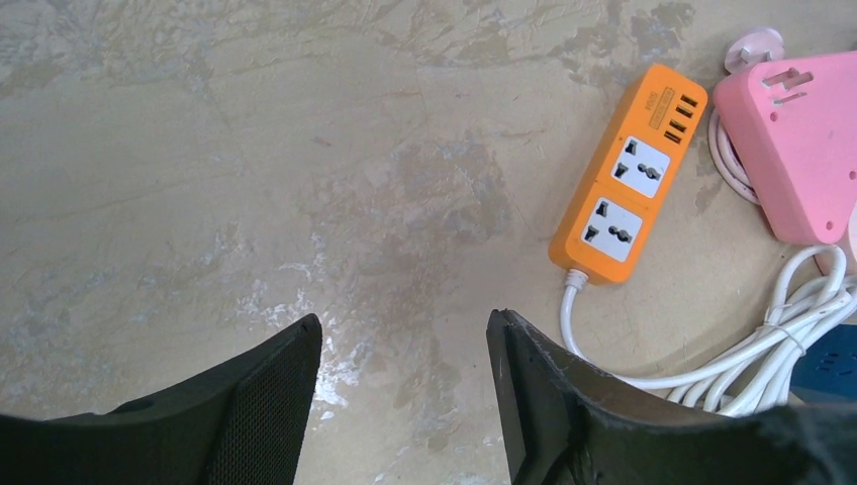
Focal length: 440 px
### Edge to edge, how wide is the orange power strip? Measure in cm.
5.4 centimeters

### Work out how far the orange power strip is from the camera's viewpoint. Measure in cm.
28.8 centimeters

